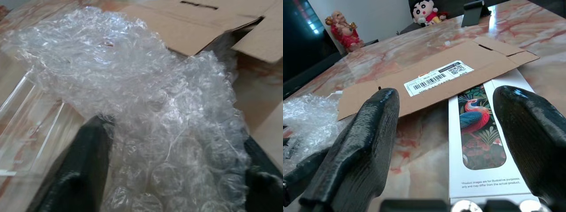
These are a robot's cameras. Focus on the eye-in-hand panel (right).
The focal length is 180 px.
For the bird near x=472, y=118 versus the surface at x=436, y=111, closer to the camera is the bird near x=472, y=118.
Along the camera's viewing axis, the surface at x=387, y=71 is 0.505m out.
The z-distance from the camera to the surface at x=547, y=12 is 0.460m.
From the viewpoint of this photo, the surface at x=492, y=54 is 0.270m away.
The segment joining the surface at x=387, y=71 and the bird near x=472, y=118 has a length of 0.364m.
